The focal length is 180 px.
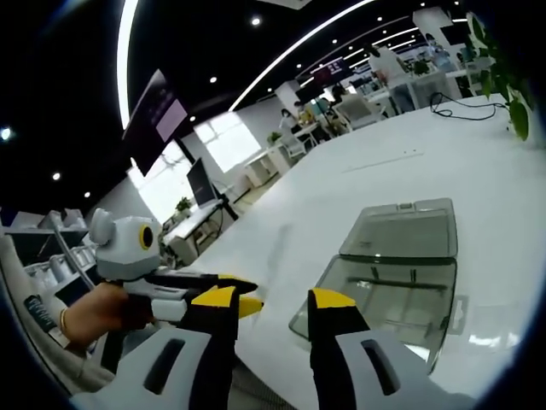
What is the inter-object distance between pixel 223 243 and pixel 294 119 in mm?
4471

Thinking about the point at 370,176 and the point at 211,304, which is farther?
the point at 370,176

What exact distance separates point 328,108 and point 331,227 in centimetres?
374.5

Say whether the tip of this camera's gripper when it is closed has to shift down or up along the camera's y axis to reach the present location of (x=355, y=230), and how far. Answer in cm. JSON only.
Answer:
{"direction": "up", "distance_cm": 2.8}

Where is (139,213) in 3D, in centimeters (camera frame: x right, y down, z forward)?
(-336.4, 12.0, 361.6)

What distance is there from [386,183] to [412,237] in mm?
214

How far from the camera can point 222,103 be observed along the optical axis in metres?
4.618

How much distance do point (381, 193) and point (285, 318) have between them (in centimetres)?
30.9

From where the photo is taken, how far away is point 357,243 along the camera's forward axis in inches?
9.37

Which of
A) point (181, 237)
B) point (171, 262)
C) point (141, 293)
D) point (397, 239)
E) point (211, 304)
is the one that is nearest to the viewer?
point (211, 304)

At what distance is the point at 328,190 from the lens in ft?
1.656

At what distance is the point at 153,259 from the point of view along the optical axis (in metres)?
0.167

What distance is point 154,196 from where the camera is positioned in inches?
152.18

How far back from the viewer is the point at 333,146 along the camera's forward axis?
2.998 feet

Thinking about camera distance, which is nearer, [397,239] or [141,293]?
[141,293]

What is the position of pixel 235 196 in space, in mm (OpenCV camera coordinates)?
(-1056, -320, 4966)

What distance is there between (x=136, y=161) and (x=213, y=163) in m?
4.074

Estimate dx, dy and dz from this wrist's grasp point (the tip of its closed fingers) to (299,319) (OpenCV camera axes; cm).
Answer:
(2.4, 6.1, 4.6)

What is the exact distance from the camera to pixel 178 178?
13.806 ft

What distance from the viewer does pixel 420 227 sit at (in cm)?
18.1

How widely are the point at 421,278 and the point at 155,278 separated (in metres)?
0.299

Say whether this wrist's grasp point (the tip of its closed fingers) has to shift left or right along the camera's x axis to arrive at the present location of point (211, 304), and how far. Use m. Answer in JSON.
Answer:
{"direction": "left", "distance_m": 0.037}

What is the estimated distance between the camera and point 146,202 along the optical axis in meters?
3.735

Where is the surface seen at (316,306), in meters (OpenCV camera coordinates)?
(0.023, 0.053, 0.086)

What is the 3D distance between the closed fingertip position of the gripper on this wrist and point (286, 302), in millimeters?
159

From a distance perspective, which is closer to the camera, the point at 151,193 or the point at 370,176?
the point at 370,176

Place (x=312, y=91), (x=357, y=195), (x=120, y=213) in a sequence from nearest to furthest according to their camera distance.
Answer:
(x=357, y=195)
(x=312, y=91)
(x=120, y=213)
